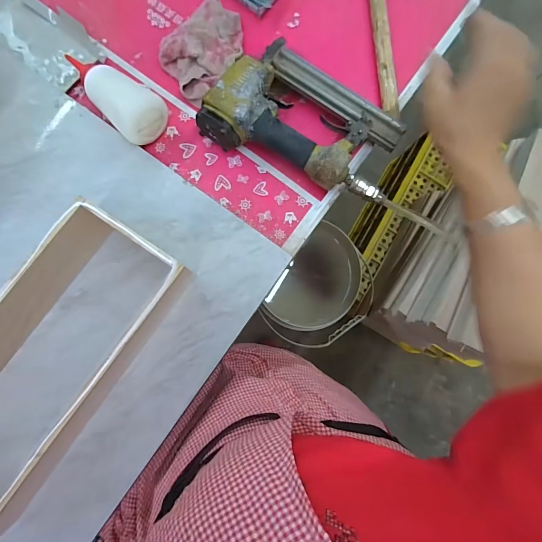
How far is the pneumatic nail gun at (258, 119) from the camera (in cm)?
41.7
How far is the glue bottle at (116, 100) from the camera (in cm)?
41.0
